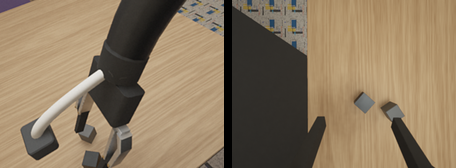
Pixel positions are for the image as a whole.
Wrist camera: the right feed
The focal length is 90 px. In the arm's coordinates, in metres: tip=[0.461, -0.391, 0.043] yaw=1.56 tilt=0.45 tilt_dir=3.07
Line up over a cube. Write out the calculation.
Cube: pixel (363, 102)
Spot straight below the gripper: (355, 103)
Gap right in the image: about 0.018 m
Gap up in the image: about 0.008 m
Image right, in the arm's axes = (cos(yaw), sin(yaw)) = (cos(1.56), sin(1.56)) = (0.011, 1.000)
Image up, in the arm's axes = (-sin(yaw), cos(yaw)) = (-1.000, 0.011)
Move = gap right * image right + gap up * image up = 0.018 * (0.011, 1.000) + 0.008 * (-1.000, 0.011) = (-0.008, 0.018) m
Goal = tip + move = (0.461, -0.391) + (-0.008, 0.018) = (0.453, -0.373) m
Distance to move = sqrt((-0.008)^2 + 0.018^2) = 0.01970 m
Already lined up (within 0.02 m)? 0.01970 < 0.02, so yes
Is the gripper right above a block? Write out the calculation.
Block: pixel (392, 111)
Spot straight below the gripper: (355, 103)
Gap right in the image: about 0.079 m
Gap up in the image: about -0.009 m
Image right, in the arm's axes = (cos(yaw), sin(yaw)) = (cos(1.56), sin(1.56)) = (0.011, 1.000)
Image up, in the arm's axes = (-sin(yaw), cos(yaw)) = (-1.000, 0.011)
Move = gap right * image right + gap up * image up = 0.079 * (0.011, 1.000) + (-0.009) * (-1.000, 0.011) = (0.010, 0.079) m
Goal = tip + move = (0.461, -0.391) + (0.010, 0.079) = (0.471, -0.312) m
Distance to move = sqrt(0.010^2 + 0.079^2) = 0.080 m
Lined up (within 0.02 m)? 0.080 >= 0.02, so no
